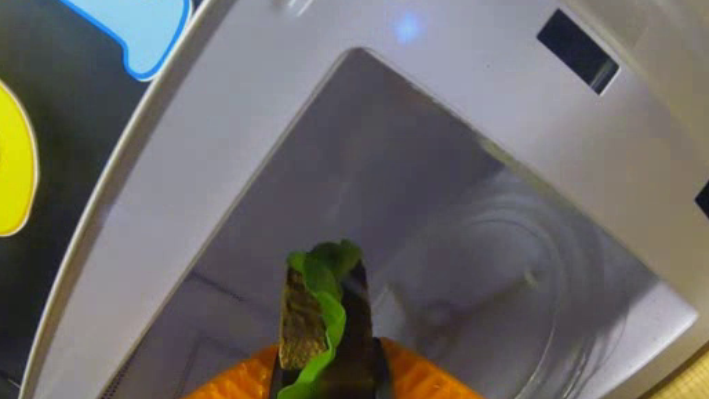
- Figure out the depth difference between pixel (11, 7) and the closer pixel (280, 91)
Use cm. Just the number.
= 28.2
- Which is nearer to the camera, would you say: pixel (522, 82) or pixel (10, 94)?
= pixel (522, 82)
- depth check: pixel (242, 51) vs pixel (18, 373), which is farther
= pixel (18, 373)
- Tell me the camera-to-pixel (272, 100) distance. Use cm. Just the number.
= 8.5
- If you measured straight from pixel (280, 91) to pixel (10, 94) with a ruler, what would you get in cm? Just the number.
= 52.9
